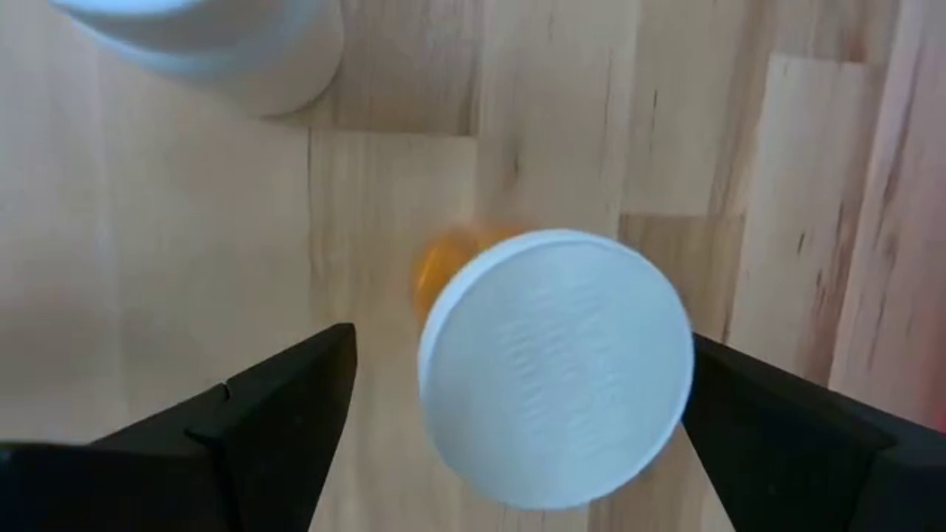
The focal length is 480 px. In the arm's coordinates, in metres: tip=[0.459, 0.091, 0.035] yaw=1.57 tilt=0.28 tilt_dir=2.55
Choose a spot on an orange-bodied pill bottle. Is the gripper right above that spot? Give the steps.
Orange-bodied pill bottle: at (555, 371)
Where the gripper would land: (521, 354)
Error right in the image ≈ -0.004 m
Error up in the image ≈ 0.008 m, ignoring height (the point only appears below the landing spot because of the viewpoint)
Image right, in the arm's axes = (cos(yaw), sin(yaw)) = (cos(1.57), sin(1.57)) = (0.001, 1.000)
Image up, in the arm's axes = (-sin(yaw), cos(yaw)) = (-1.000, 0.001)
Move = error right * image right + error up * image up = -0.004 * (0.001, 1.000) + 0.008 * (-1.000, 0.001) = (-0.008, -0.004) m
New position = tip + move = (0.459, 0.091) + (-0.008, -0.004) = (0.451, 0.087) m
Length of the move = sqrt((-0.008)^2 + (-0.004)^2) = 0.009 m
Lined up (within 0.02 m)? 0.009 < 0.02, so yes
